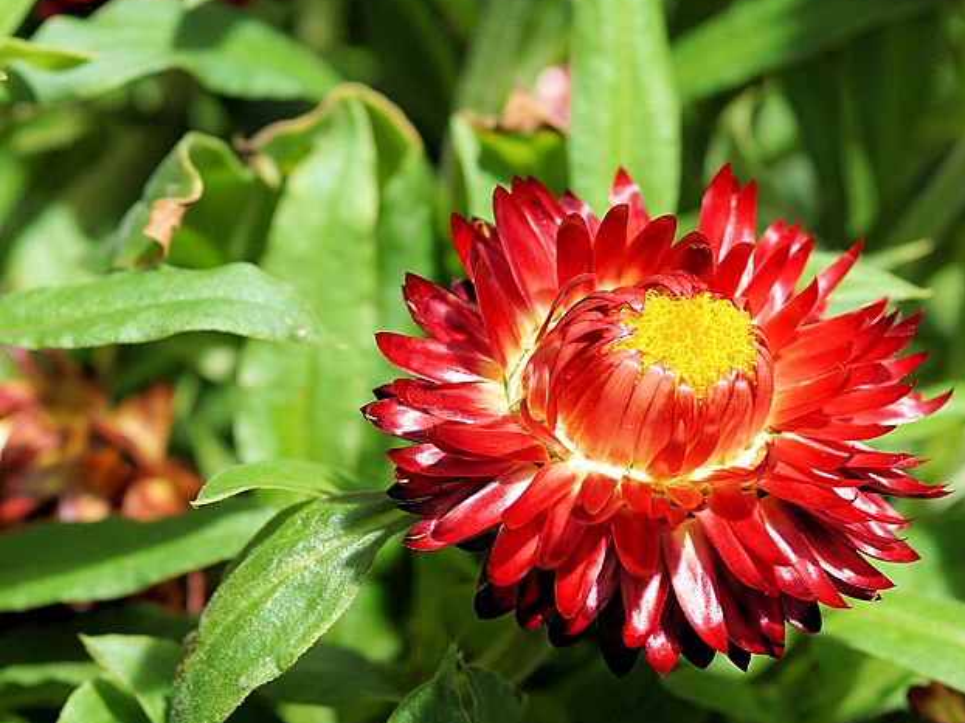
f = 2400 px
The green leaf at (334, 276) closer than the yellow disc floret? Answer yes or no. No.
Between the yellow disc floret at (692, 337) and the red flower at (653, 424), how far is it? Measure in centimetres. Around 0.9 centimeters.
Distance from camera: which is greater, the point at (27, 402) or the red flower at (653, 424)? The point at (27, 402).
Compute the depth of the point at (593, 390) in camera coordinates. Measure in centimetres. Around 21.4 centimeters.
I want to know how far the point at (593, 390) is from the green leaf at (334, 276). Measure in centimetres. Around 6.1 centimeters.
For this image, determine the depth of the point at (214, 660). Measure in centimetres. Around 21.7 centimeters.
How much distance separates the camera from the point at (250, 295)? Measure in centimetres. Around 23.0 centimeters.
